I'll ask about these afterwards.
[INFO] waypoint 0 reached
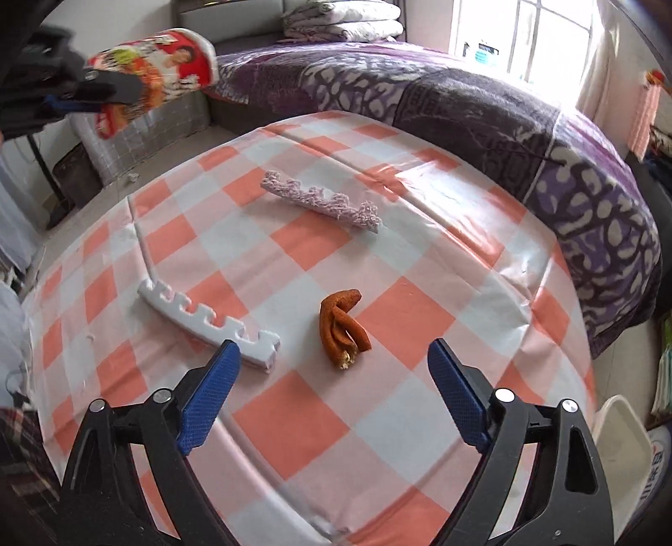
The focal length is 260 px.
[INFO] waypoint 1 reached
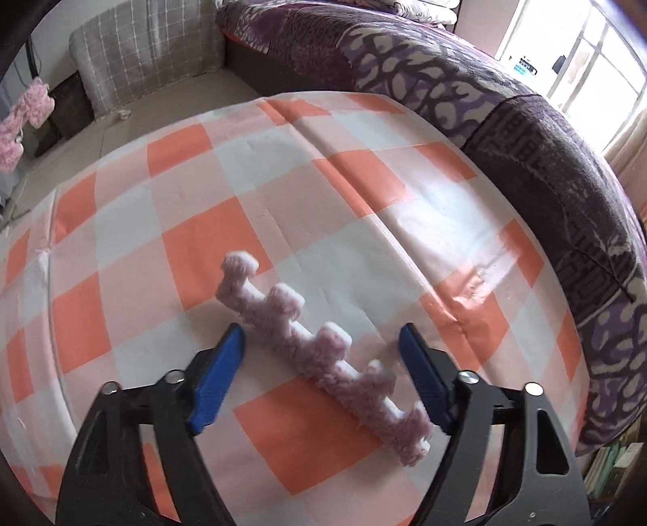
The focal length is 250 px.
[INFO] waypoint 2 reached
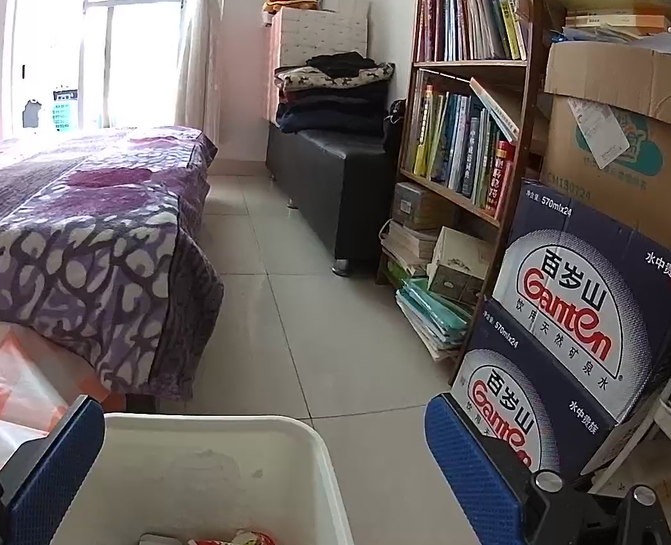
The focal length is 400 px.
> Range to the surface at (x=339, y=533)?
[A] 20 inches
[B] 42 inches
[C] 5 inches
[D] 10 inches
D
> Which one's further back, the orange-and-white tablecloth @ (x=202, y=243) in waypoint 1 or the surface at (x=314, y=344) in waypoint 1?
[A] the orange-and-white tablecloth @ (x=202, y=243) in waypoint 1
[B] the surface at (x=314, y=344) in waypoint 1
A
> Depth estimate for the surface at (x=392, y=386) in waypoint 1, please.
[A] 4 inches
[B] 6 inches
A
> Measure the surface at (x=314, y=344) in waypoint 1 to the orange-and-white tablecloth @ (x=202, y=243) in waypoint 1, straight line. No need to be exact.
3 inches.
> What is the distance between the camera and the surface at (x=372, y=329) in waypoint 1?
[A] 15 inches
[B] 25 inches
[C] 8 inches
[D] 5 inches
D
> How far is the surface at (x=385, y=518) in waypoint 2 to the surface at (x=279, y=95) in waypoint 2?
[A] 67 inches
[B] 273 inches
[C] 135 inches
A
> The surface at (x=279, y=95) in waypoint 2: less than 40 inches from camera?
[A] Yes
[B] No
B
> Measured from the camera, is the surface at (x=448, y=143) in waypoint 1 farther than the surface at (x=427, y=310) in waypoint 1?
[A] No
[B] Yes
B
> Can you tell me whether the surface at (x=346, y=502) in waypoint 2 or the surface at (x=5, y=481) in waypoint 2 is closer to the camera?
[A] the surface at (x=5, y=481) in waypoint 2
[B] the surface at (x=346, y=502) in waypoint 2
A
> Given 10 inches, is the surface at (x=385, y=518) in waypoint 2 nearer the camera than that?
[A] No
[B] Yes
A
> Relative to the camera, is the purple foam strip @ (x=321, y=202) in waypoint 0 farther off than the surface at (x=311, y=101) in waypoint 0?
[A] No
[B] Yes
A
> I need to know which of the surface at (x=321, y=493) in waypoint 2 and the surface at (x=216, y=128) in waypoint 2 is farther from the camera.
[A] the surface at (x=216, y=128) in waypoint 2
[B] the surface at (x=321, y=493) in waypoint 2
A
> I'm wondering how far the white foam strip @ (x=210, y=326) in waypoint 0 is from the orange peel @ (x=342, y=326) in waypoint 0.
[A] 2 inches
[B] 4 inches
B
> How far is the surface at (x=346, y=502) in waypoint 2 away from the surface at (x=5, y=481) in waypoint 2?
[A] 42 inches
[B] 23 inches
B
